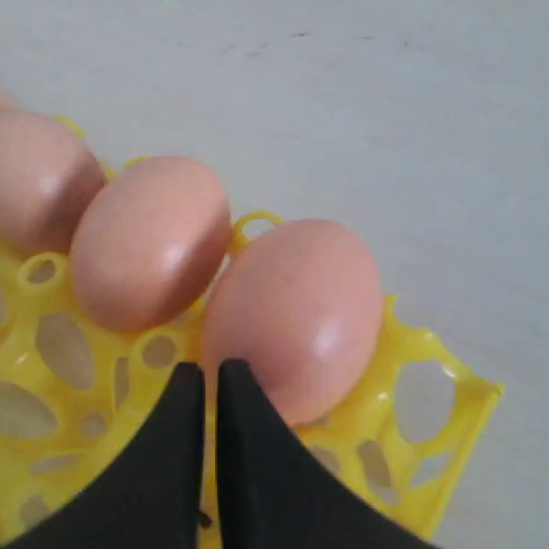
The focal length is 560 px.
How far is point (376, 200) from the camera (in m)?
0.23
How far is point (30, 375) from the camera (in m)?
0.17
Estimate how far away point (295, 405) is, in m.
0.13
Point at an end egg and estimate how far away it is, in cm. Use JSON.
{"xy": [296, 315], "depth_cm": 12.6}
